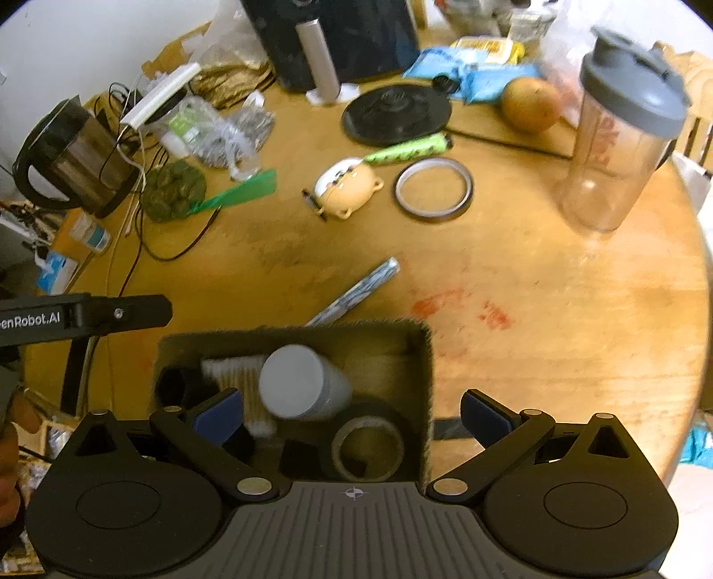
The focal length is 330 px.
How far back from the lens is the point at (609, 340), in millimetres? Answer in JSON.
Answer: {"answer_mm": 197}
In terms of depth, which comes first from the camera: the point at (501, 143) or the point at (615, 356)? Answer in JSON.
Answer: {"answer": "point at (615, 356)"}
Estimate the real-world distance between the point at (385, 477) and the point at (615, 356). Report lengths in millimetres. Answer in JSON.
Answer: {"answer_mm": 194}
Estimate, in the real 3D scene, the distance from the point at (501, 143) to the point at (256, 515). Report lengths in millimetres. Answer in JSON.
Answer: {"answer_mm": 364}
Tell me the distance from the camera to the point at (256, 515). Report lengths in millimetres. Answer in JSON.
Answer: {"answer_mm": 45}
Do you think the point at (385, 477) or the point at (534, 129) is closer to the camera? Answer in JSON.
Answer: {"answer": "point at (385, 477)"}
